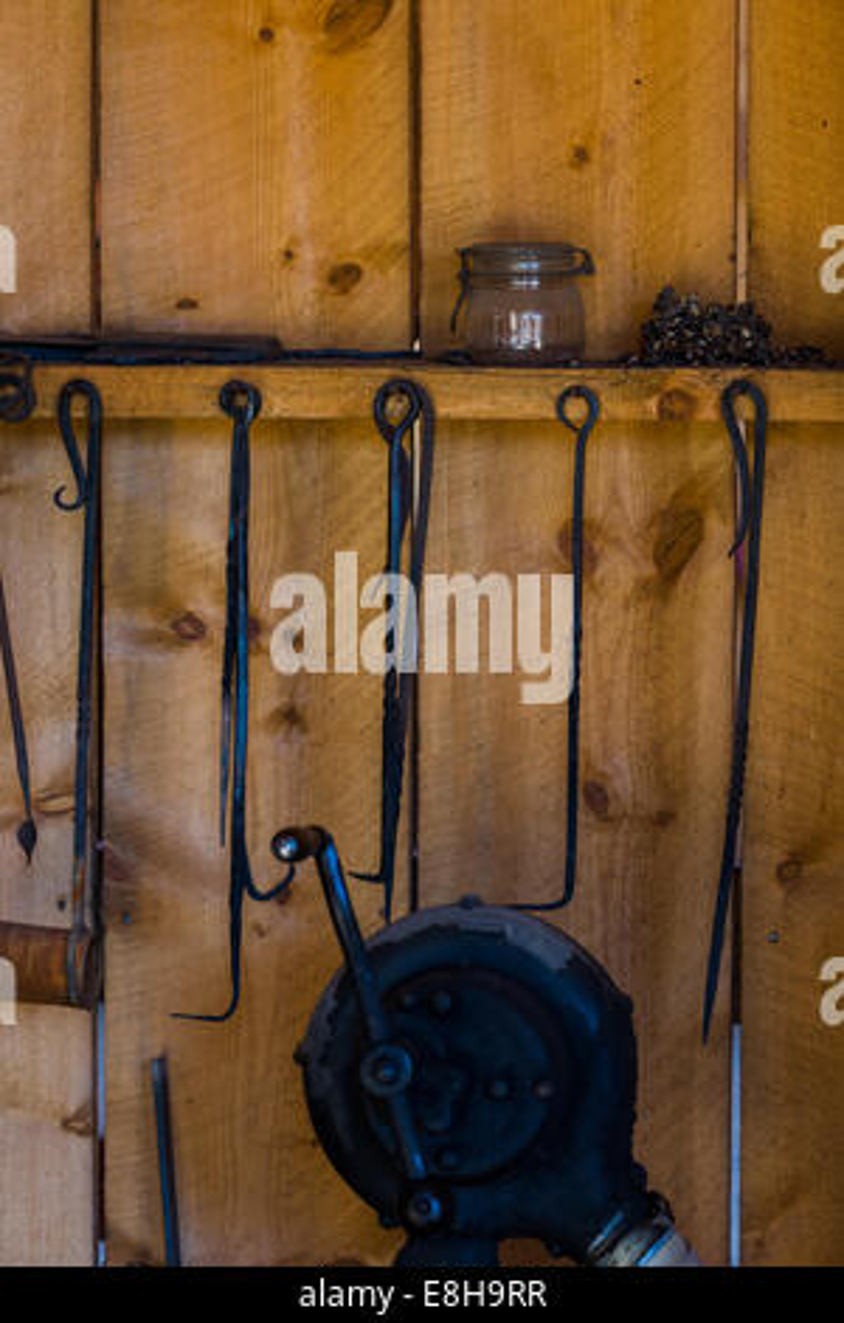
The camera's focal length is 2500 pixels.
Input: How far does the glass jar lie from the point of view of this shot in metres?
Output: 1.87 m
Input: Please report the distance between the lens and the hanging blacksmith tool at 749,646. [metres]
Output: 1.90 m
Input: How far into the scene is the hand-crank blower, counting from the camera in metres?
Output: 1.73 m
Input: Distance between the hanging blacksmith tool at 749,646 and the dark lump on shelf at 715,336 please
[metres]
Output: 0.23 m
